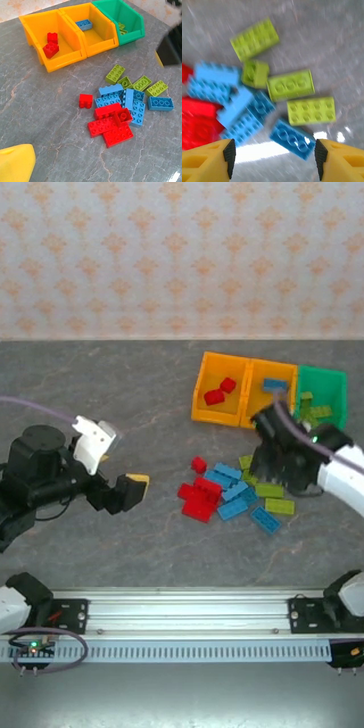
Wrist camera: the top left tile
The Euclidean distance from the gripper fingertips to the containers at 85,51 is 402 millimetres.
The gap between the jaw tips and the loose legos at 119,112 is about 283 millimetres.
